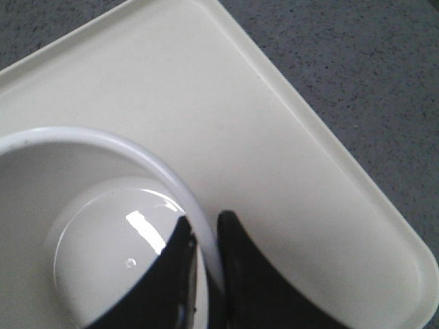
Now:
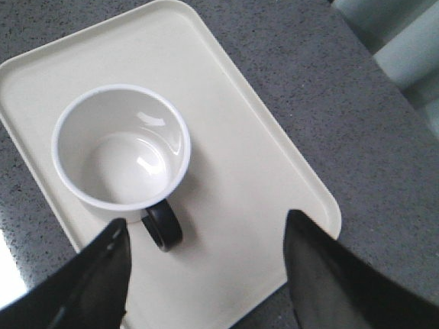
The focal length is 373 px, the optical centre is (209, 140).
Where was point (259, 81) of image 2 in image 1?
[306, 82]
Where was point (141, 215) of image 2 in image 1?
hidden
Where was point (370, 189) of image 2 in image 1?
out of view
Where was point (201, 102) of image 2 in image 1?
[232, 121]
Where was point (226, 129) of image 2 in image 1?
[268, 156]
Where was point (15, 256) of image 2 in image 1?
out of view
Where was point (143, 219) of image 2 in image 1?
hidden
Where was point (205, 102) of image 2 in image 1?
[237, 121]
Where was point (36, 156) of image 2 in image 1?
hidden
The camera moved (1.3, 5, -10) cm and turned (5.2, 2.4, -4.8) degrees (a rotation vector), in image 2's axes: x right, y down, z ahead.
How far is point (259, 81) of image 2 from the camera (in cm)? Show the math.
Same point in image 1: (306, 82)
Lens distortion: small
With the camera's turn undone = (306, 82) rotated by (-5.2, -2.4, 4.8) degrees = (292, 124)
Disparity in y = 124 − 81 = 43 px
Pixels from centre = 124 − 140 = -16 px
Depth = (focal length × move down − pixels from centre × move ahead) ÷ disparity = (373 × 5 − (-16) × (-10)) ÷ 43 = (1865 − 160) ÷ 43 = 1705 ÷ 43 = 39.7 cm
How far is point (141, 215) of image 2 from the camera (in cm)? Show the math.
Same point in image 1: hidden, so can't triangulate
Estimated depth ≈ 29.3 cm
